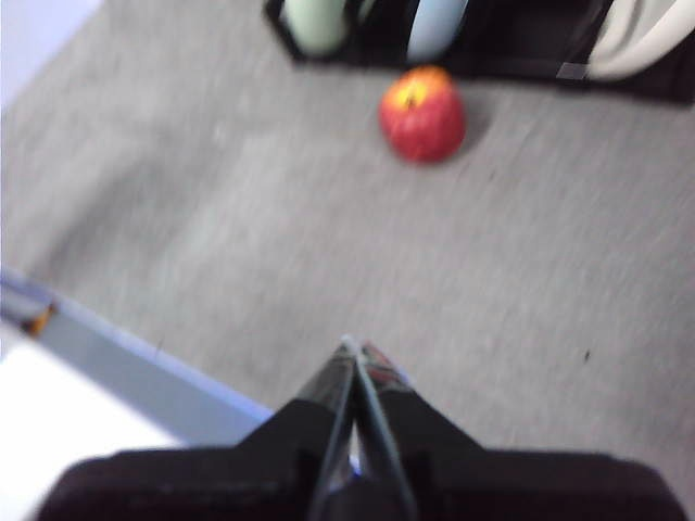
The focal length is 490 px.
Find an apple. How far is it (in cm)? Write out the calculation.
Position in the image: (420, 109)
Edges: (403, 76), (443, 158)
Size in the image = sqrt((443 - 403)^2 + (158 - 76)^2) = 91 px
Actual size ≈ 7.5 cm
Depth = focal length * actual size / size in the image = 490 * 7.5 / 91 = 40.4 cm
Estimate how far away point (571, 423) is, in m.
0.31
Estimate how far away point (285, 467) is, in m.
0.06
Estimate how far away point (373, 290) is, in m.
0.40
